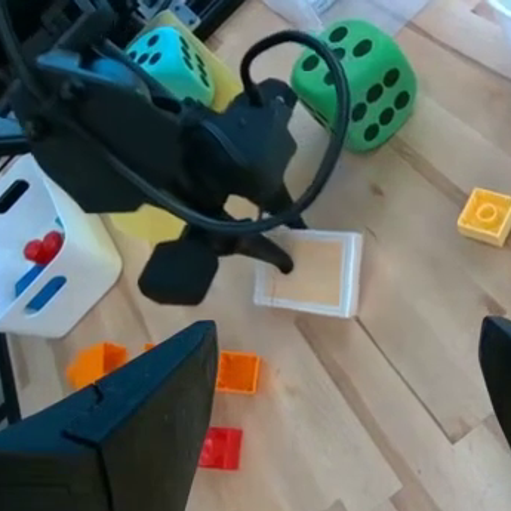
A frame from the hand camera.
Turn this photo upside down. Is the gripper then to the left or right of the orange block located at (x=99, y=360)?

Left

If the yellow block located at (x=491, y=209) were pushed sideways until it fit snugly against the orange block located at (x=99, y=360), which way would it travel in the photo, left or right?

Left

From the camera's view, which way would the yellow block located at (x=491, y=209) have to be slid to move it away from the gripper, right or left?

Right

